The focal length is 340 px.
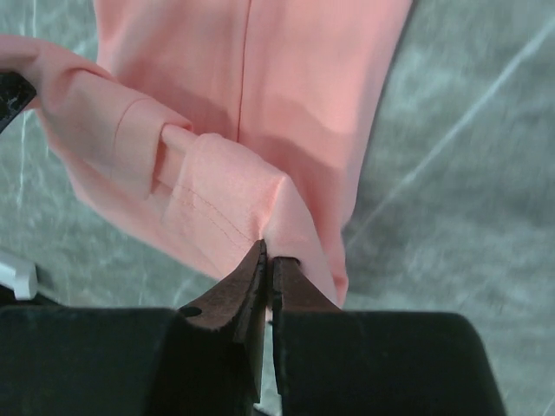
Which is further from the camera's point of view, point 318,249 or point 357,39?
point 357,39

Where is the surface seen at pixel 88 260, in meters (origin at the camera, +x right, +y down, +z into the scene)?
(-0.199, 0.055, 0.342)

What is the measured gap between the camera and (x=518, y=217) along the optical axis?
0.179 m

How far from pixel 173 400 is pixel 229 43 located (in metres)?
0.201

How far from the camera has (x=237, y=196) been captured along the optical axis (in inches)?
5.74

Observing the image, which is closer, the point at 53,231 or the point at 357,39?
the point at 357,39

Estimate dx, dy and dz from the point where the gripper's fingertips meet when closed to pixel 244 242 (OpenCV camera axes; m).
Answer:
(-0.012, -0.003, 0.000)

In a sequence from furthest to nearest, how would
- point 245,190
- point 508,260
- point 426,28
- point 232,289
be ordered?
point 508,260, point 426,28, point 245,190, point 232,289

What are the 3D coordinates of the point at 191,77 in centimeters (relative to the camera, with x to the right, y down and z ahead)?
(-5.9, -8.2, 21.5)

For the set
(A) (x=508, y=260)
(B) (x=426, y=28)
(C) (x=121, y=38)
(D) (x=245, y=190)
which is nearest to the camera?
(D) (x=245, y=190)

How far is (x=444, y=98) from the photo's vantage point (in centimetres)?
17.2

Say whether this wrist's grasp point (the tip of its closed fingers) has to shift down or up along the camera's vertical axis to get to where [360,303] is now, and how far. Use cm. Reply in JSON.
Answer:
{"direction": "down", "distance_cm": 4.9}

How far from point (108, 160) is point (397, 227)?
0.559 feet

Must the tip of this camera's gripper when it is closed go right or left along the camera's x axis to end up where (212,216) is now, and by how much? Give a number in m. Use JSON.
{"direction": "left", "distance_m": 0.028}

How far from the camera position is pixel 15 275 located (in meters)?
0.367

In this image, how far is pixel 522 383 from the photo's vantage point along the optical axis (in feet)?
0.697

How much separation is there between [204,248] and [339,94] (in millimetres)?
106

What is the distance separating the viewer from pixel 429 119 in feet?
0.584

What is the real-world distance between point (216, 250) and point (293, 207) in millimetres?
49

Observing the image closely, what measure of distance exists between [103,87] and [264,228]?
0.121 meters

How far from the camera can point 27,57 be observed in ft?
0.563

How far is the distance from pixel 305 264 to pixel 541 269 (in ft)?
0.461

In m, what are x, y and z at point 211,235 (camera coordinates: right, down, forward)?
(-0.035, 0.014, 0.162)

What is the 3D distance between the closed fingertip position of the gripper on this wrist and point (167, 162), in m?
0.072

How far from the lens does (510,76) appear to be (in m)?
0.158

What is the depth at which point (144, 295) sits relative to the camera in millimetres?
327

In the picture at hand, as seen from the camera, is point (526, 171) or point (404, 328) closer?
point (404, 328)
